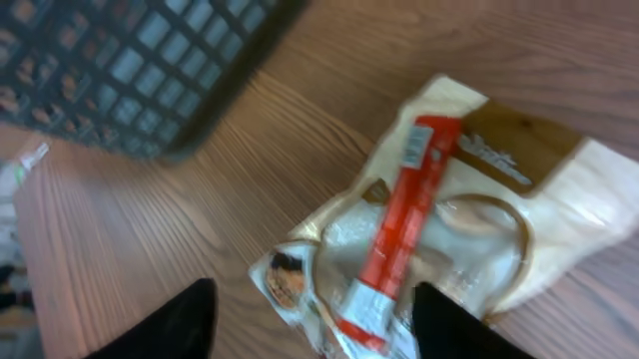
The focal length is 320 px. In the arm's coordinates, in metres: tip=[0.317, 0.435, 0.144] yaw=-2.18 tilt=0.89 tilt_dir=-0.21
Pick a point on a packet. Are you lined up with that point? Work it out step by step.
Packet: at (537, 198)
Spot straight below the gripper: (401, 299)
Offset right in the image ≈ 0.082 m
Offset up in the image ≈ 0.054 m
Image right, in the arm's axes = (cos(yaw), sin(yaw)) = (cos(-2.18), sin(-2.18)) = (-0.572, -0.820)
Image up, in the arm's axes = (-sin(yaw), cos(yaw)) = (0.820, -0.572)
Move = offset right * image right + offset up * image up = 0.082 * (-0.572, -0.820) + 0.054 * (0.820, -0.572) = (-0.003, -0.098) m
New position = tip + move = (0.317, 0.435) + (-0.003, -0.098) = (0.314, 0.337) m
Length of the move = sqrt((-0.003)^2 + (-0.098)^2) = 0.098 m
Lined up (within 0.02 m)? 0.098 >= 0.02, so no
